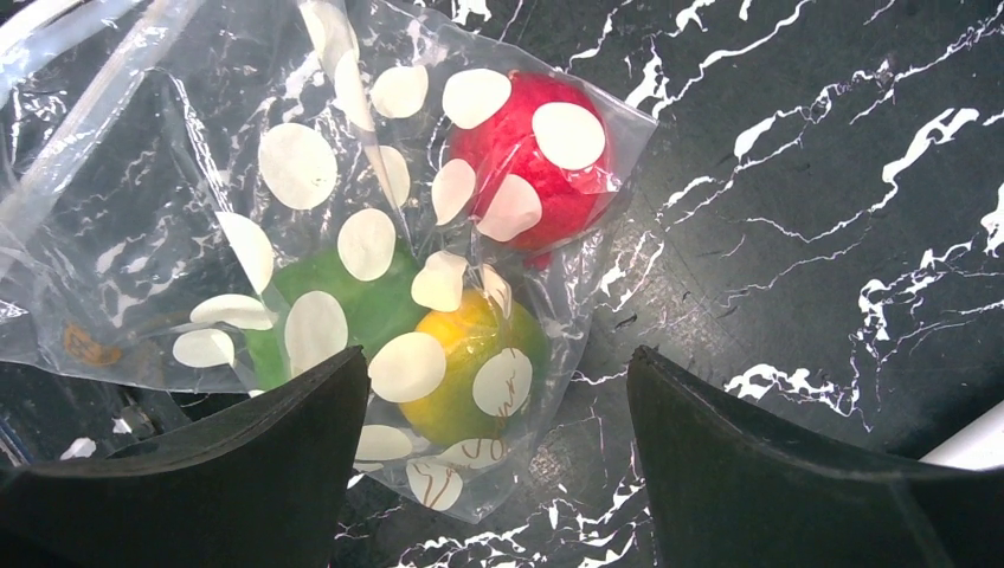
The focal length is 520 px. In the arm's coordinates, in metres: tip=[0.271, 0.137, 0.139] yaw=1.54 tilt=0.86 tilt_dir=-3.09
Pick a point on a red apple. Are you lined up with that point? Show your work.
Red apple: pixel (527, 148)
Where the gripper would land, going straight down: (510, 334)
Gap right in the picture ≈ 0.008 m
Gap up in the picture ≈ 0.071 m
Picture right, in the arm's axes = (cos(yaw), sin(yaw)) = (cos(1.54), sin(1.54)) = (0.031, 1.000)
Picture up, in the arm's axes = (-sin(yaw), cos(yaw)) = (-1.000, 0.031)
Move = gap right * picture right + gap up * picture up = 0.008 * (0.031, 1.000) + 0.071 * (-1.000, 0.031) = (-0.071, 0.010) m
New position = tip + move = (0.271, 0.137) + (-0.071, 0.010) = (0.200, 0.147) m
Length of the move = sqrt((-0.071)^2 + 0.010^2) = 0.072 m
Lined up (within 0.02 m)? 0.072 >= 0.02, so no
